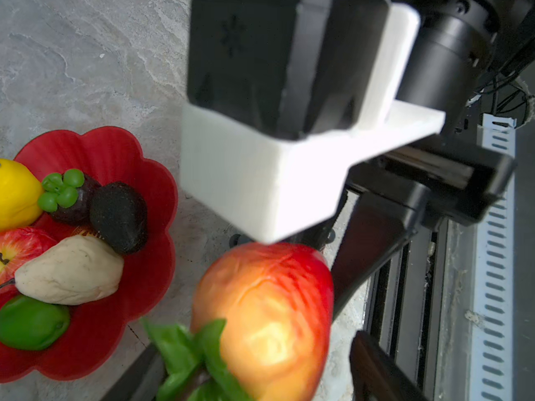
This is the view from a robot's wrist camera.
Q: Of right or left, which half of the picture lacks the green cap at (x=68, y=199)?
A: right
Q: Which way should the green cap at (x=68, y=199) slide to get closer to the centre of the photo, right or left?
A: right
